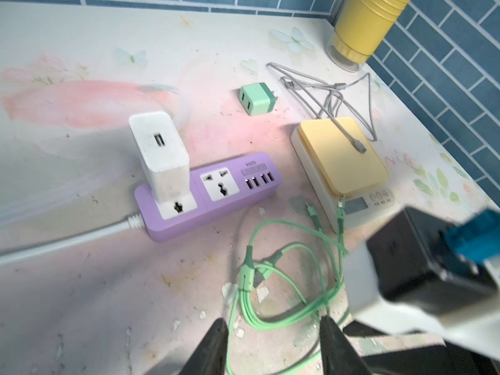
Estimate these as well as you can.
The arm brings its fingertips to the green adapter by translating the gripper 27 mm left, 75 mm up and 294 mm forward.
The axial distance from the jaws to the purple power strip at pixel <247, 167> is 184 mm.
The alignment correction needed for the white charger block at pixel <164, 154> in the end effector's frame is 87 mm left and 43 mm up.
